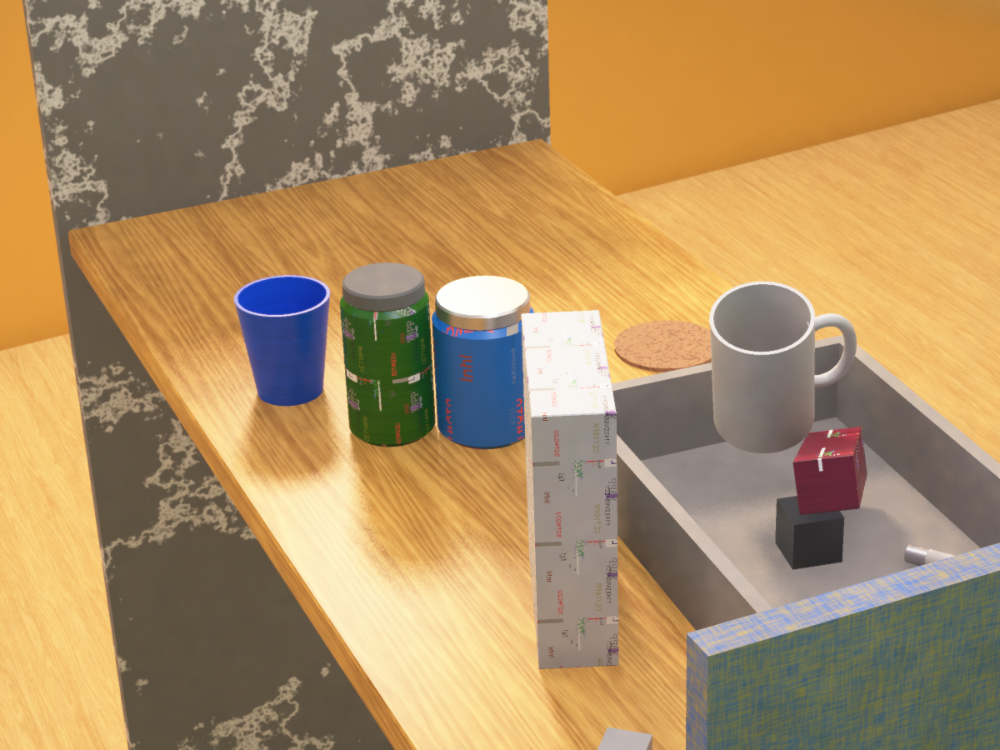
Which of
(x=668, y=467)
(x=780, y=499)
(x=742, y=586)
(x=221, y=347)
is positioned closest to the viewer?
(x=742, y=586)

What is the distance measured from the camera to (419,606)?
162.3cm

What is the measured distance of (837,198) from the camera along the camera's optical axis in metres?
4.403

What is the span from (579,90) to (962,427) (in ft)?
3.862

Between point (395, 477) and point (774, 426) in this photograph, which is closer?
point (774, 426)

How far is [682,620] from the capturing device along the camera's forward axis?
1.594 m

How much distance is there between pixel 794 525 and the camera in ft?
5.334

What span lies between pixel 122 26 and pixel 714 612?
1011 millimetres

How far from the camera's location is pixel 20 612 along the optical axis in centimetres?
314.6

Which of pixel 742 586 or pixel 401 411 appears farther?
pixel 401 411

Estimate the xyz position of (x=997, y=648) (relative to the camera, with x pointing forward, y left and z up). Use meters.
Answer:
(1.028, -0.239, -0.131)

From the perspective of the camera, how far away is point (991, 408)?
11.793 feet

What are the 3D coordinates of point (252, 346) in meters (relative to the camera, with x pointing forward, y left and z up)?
(1.888, 0.218, 0.025)

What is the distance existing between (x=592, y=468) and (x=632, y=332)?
557 mm

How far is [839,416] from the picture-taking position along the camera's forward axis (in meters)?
1.849

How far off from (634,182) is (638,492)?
113.12 inches

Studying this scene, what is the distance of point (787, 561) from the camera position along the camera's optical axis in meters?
1.653
